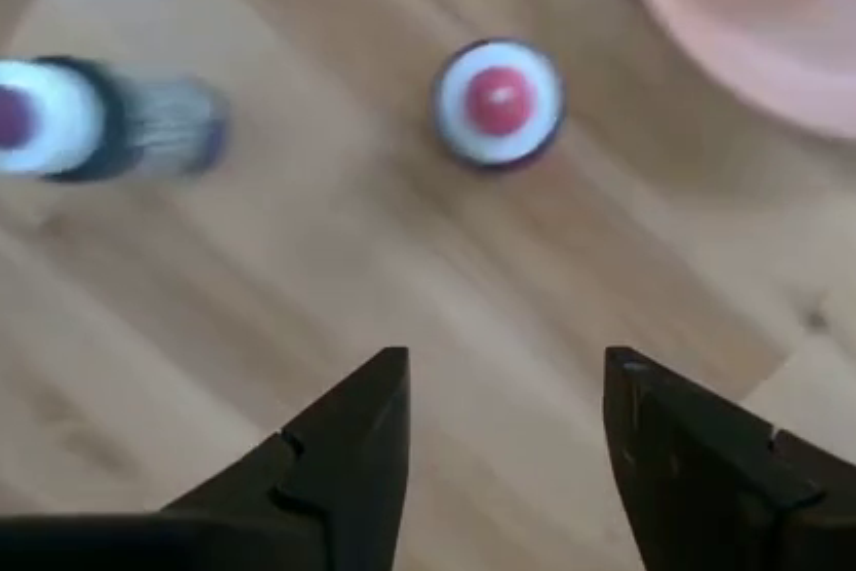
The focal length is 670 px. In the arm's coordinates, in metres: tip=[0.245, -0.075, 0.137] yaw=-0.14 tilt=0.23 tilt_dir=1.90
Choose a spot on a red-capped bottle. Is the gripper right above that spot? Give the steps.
Red-capped bottle: pixel (497, 103)
Spot straight below the gripper: (518, 246)
Gap right in the picture ≈ -0.004 m
Gap up in the picture ≈ 0.046 m
Picture right, in the arm's axes = (cos(yaw), sin(yaw)) = (cos(-0.14), sin(-0.14)) = (0.990, -0.140)
Picture up, in the arm's axes = (-sin(yaw), cos(yaw)) = (0.140, 0.990)
Move = gap right × picture right + gap up × picture up = -0.004 × (0.990, -0.140) + 0.046 × (0.140, 0.990) = (0.002, 0.046) m
New position = tip + move = (0.245, -0.075) + (0.002, 0.046) = (0.247, -0.029) m
Distance to move = √(0.002² + 0.046²) = 0.046 m
Lined up (within 0.02 m)? 0.046 ≥ 0.02, so no
